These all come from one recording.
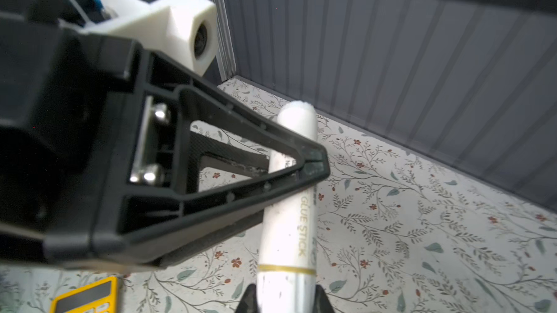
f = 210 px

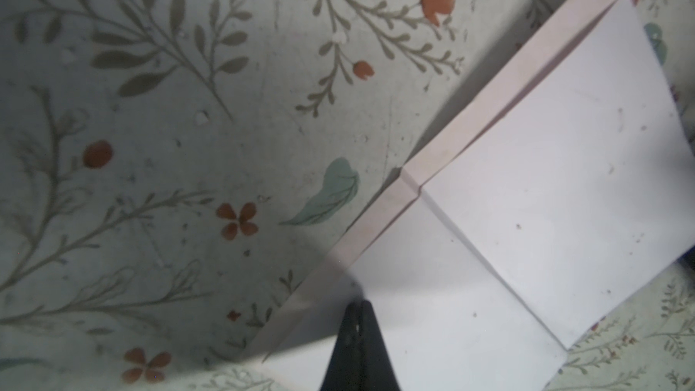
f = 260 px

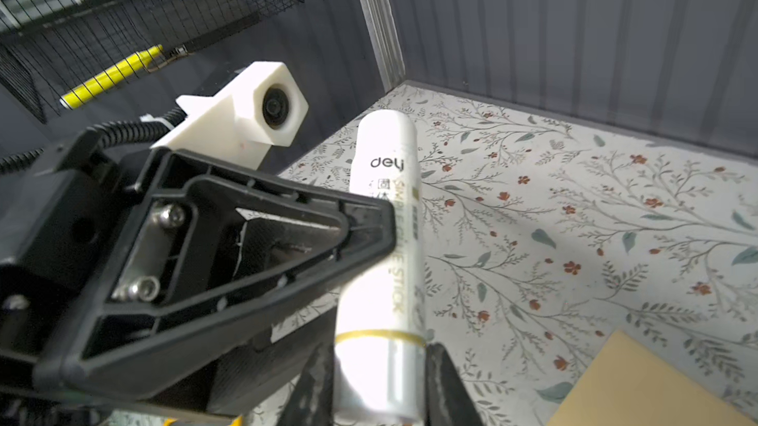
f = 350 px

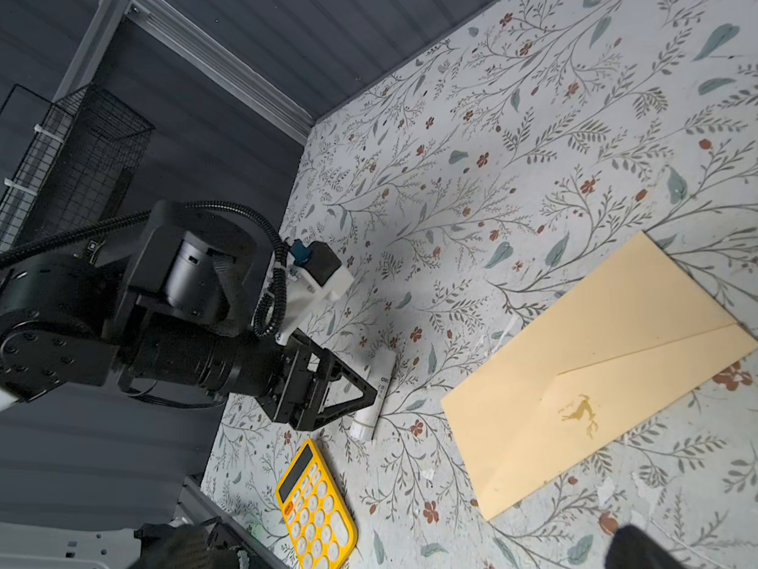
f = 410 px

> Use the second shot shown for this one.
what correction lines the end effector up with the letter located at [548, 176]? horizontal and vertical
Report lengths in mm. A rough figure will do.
Adjust 73mm to the right and 41mm up.
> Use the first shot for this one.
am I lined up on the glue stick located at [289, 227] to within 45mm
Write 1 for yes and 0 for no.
1
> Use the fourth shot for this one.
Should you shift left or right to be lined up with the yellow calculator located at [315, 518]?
Easy: left.
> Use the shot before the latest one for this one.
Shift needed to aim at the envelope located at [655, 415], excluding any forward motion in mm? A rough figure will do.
That's 216mm to the right and 198mm down.
